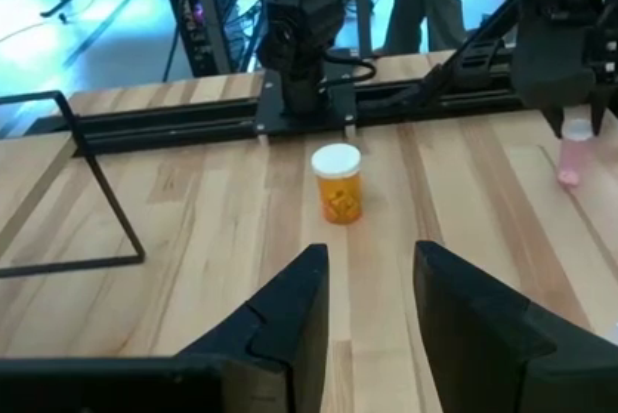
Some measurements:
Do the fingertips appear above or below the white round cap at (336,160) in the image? In the image, the fingertips are below the white round cap at (336,160).
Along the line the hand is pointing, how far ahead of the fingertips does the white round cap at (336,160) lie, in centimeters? It's 32.3 cm.
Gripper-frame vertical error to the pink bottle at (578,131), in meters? The gripper's vertical error to the pink bottle at (578,131), expressed in its own frame, is 0.046 m down.
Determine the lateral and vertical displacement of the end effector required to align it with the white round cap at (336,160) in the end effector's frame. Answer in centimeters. Shift 0.2 cm to the left and 7.7 cm down.
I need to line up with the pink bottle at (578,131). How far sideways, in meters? Around 0.210 m to the right.
